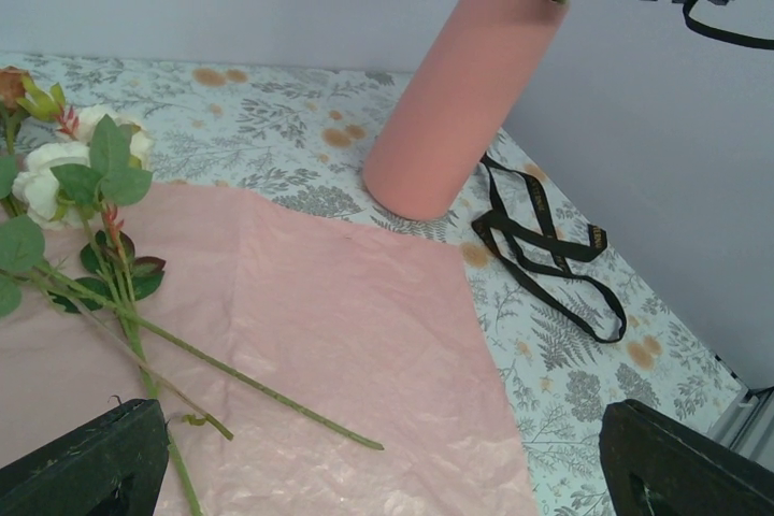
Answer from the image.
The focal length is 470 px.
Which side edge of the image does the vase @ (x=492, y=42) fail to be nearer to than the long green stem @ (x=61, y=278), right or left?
left
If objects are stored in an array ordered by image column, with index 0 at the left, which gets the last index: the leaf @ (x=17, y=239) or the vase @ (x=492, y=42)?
the vase
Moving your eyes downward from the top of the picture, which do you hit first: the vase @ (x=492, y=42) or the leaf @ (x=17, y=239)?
the vase
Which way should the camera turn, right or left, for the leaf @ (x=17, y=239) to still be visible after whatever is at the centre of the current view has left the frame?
left
